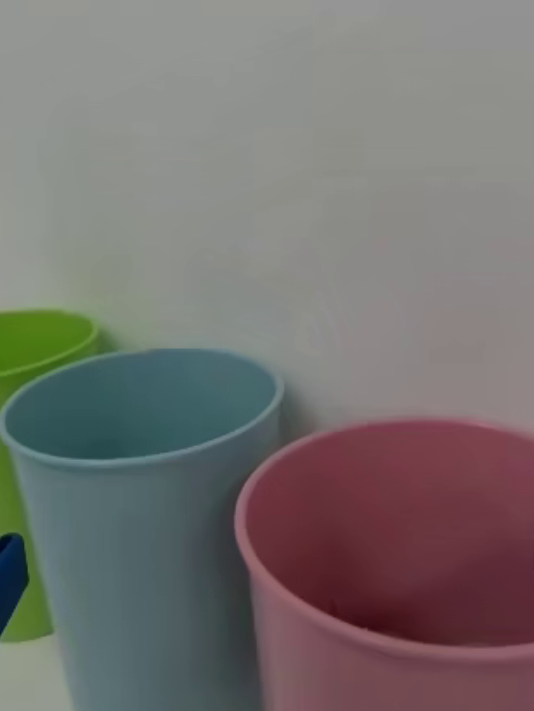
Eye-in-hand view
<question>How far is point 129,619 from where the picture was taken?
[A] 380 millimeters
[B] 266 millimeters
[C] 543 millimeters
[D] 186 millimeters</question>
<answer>A</answer>
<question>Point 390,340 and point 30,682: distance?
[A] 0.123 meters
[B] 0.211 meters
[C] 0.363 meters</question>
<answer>C</answer>
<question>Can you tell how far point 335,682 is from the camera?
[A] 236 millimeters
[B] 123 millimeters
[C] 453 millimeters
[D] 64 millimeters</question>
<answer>A</answer>
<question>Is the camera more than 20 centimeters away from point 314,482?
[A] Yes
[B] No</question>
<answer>A</answer>
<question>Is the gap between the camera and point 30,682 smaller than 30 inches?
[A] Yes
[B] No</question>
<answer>A</answer>
